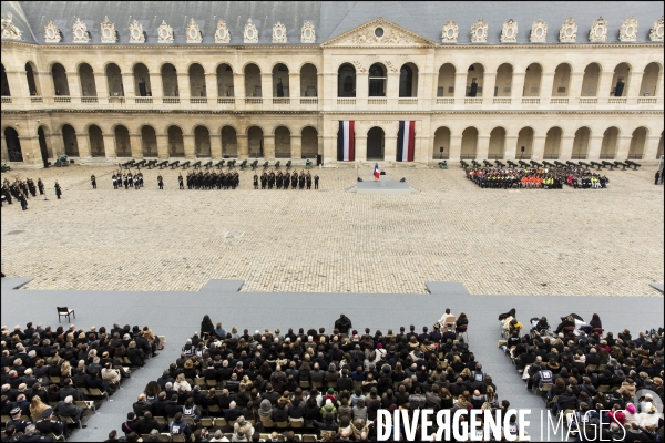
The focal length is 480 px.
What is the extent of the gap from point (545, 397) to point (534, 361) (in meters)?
1.28

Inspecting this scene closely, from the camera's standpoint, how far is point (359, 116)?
47.4m

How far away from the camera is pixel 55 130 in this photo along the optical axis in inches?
1933

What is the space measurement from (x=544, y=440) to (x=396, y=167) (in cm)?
3856

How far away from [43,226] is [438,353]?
25357mm

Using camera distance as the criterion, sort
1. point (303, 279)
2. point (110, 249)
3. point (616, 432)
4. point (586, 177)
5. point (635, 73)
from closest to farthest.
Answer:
1. point (616, 432)
2. point (303, 279)
3. point (110, 249)
4. point (586, 177)
5. point (635, 73)

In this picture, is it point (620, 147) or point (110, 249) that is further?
point (620, 147)

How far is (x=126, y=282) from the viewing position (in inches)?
809

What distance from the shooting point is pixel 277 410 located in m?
10.9

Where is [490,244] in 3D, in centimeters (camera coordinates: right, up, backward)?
(844, -121, -2553)

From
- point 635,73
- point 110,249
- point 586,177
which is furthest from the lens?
point 635,73

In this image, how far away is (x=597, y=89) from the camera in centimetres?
4838

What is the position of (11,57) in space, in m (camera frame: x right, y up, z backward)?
(-29.64, 15.21, -44.16)

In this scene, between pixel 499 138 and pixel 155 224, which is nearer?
pixel 155 224

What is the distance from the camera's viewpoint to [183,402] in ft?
37.4

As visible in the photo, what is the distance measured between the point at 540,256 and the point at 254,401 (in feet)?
57.5

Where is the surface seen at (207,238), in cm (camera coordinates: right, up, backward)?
(-691, -95, -2647)

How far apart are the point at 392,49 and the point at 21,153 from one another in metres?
38.4

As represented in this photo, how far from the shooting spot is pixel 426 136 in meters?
48.1

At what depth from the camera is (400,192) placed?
3741 cm

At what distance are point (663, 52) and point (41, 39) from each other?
6092cm

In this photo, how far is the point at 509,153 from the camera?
49.2m

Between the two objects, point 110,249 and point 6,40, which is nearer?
point 110,249
